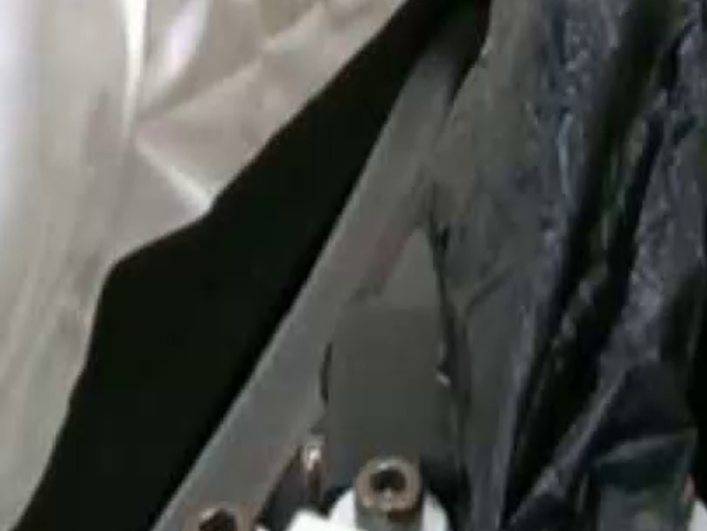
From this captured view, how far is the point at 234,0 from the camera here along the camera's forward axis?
0.393m

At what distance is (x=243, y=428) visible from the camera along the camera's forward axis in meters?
0.562

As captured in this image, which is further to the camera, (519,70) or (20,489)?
(20,489)

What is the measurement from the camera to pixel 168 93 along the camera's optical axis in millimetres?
364

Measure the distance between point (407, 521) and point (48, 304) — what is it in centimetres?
21.0

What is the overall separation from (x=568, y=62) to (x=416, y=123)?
80.0 centimetres

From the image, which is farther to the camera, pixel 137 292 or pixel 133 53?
pixel 137 292

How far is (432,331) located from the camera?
115 millimetres

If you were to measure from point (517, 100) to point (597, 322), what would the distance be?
0.080ft

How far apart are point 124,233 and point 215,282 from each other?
18.0 cm

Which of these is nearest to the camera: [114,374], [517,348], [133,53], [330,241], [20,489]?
[517,348]

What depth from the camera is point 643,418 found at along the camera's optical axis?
3.83 inches

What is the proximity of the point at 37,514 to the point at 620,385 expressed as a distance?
1.165ft

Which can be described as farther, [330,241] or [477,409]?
[330,241]

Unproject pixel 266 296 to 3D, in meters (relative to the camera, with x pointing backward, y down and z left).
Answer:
(-0.619, 0.016, 0.062)

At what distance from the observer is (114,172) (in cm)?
32.5

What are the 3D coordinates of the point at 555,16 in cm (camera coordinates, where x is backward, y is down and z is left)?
(-11.1, -2.4, -2.7)

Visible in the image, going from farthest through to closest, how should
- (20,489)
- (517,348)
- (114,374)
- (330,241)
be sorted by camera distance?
1. (330,241)
2. (114,374)
3. (20,489)
4. (517,348)

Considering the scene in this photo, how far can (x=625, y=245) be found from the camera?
0.104m

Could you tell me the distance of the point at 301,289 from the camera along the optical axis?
0.686m

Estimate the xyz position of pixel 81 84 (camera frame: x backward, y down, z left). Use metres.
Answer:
(-0.286, -0.045, 0.090)

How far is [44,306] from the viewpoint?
10.83 inches
